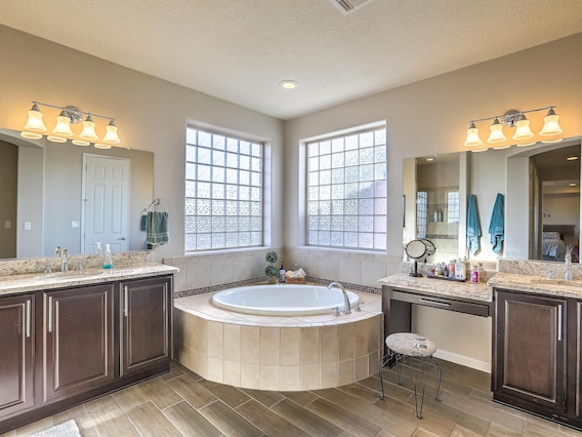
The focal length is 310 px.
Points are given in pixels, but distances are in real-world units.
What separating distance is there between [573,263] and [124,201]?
3.84 m

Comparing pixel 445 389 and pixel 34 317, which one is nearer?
pixel 34 317

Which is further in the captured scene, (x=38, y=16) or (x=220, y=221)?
(x=220, y=221)

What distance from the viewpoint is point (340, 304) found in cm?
336

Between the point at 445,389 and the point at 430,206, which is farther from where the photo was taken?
the point at 430,206

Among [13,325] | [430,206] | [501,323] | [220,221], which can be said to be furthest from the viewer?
[220,221]

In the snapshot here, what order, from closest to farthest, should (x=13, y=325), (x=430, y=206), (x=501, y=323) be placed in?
(x=13, y=325) → (x=501, y=323) → (x=430, y=206)

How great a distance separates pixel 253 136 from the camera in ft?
13.8

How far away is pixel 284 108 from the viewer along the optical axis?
158 inches

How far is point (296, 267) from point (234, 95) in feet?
7.67

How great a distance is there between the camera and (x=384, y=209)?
3.71 meters

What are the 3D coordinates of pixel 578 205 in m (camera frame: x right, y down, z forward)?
(2.23, -0.10, 2.50)

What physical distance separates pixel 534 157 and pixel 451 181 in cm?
65

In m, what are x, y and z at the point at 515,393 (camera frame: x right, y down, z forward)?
(1.61, 1.25, 2.29)

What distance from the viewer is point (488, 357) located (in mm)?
2851

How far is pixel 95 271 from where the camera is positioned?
2.58m

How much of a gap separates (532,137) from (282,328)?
2.58 meters

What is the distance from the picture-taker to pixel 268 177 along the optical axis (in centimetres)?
440

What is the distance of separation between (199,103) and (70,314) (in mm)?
2463

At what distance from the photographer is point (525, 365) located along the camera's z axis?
2262 mm

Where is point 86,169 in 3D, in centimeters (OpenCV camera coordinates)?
(-181, -43, 272)

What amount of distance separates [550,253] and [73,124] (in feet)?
13.6

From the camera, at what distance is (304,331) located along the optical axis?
97.6 inches
